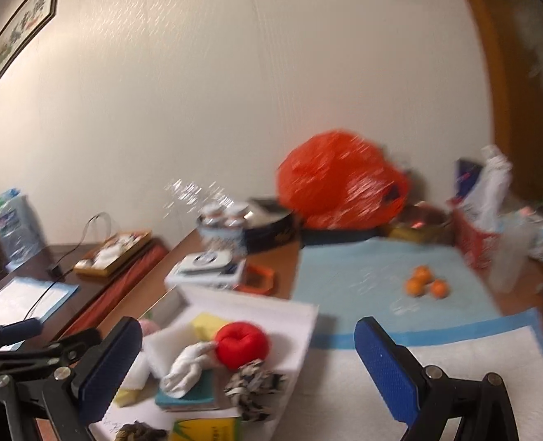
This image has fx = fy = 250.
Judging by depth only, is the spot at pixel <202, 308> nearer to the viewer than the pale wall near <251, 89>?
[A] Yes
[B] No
A
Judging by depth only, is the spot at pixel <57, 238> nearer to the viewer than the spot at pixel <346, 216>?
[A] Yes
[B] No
B
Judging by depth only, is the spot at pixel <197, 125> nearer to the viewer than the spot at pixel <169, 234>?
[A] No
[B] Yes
B
